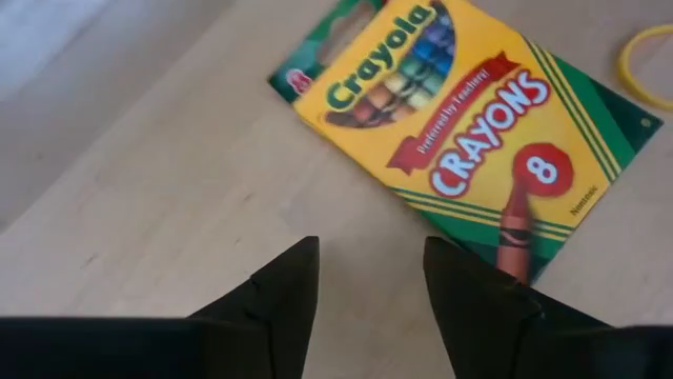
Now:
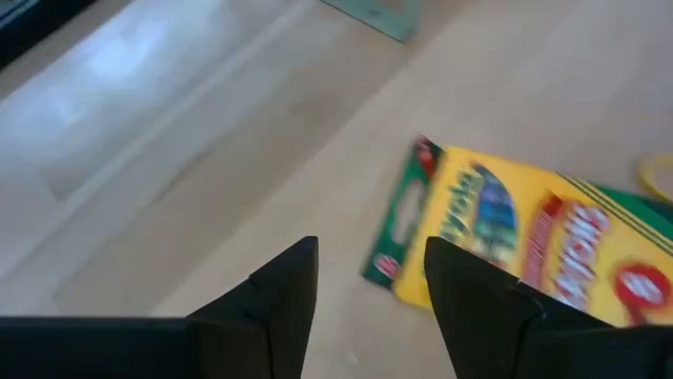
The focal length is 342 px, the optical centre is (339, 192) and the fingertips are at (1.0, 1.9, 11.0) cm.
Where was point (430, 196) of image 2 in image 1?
[373, 20]
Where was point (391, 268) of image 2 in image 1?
[301, 83]
